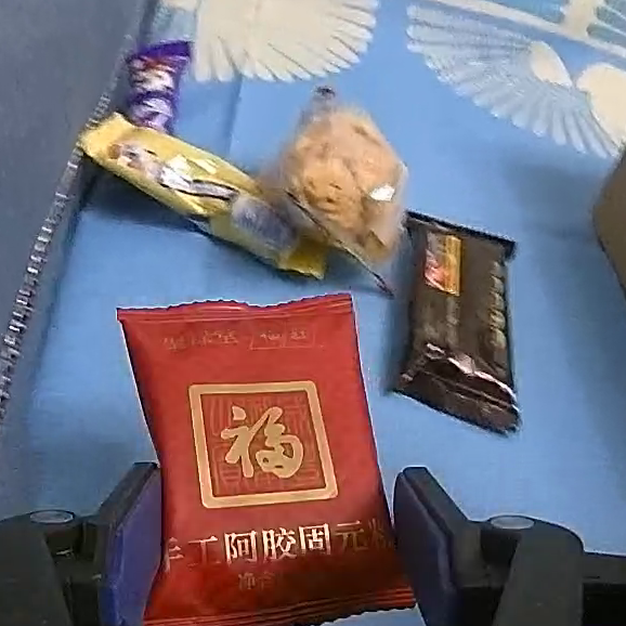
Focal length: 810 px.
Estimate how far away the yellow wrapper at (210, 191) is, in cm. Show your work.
Real span ≈ 3.0 cm
Endpoints: (193, 220), (228, 163)
Span in the image = √((228 − 193)² + (220 − 163)²) = 67 px
Depth = focal length × real span / span in the image = 810 × 3.0 / 67 = 36.3 cm
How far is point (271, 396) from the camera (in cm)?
16.3
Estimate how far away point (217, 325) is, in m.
0.17
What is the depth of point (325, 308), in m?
0.18
